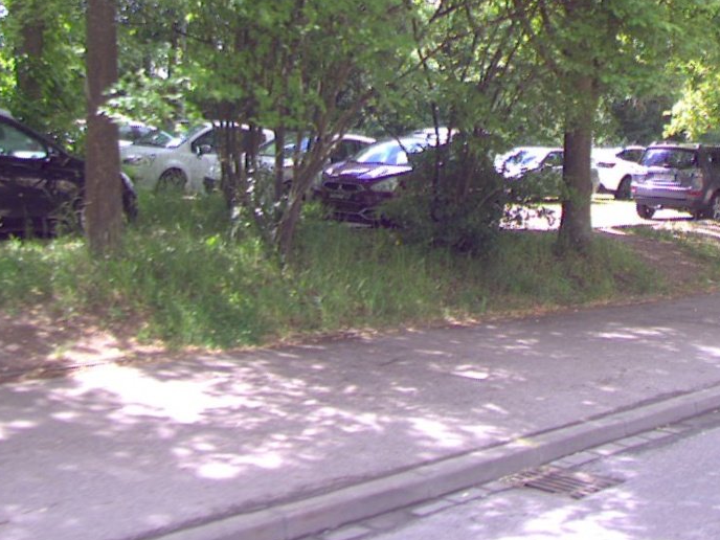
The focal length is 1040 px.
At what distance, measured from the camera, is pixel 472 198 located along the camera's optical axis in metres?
13.0

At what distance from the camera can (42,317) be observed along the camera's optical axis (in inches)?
309

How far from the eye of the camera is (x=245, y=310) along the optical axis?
28.8 feet

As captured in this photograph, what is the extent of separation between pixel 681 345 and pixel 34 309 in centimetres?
561

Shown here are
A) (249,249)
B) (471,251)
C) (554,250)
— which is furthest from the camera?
(554,250)

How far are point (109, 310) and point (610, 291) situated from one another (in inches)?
267

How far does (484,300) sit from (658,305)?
8.27 feet

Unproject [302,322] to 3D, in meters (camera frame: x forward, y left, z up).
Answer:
(9.02, 0.50, -0.44)

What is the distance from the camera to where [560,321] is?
10.5 metres

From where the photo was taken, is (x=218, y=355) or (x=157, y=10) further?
(x=157, y=10)

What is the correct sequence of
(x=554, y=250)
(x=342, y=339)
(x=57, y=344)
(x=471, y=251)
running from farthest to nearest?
(x=554, y=250) → (x=471, y=251) → (x=342, y=339) → (x=57, y=344)

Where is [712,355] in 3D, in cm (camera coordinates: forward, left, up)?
(909, -299, -69)

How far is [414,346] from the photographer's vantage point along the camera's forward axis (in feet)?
28.3

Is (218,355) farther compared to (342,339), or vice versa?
(342,339)

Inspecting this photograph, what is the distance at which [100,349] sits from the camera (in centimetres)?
753

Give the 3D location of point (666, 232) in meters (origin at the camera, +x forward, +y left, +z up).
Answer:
(18.30, -5.27, 0.64)

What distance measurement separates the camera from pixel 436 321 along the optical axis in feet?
32.6

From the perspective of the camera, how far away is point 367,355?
816cm

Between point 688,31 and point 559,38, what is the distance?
1034 millimetres

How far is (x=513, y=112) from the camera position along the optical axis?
11219 millimetres

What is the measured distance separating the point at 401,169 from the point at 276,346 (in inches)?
284

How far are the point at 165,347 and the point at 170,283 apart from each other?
1140mm
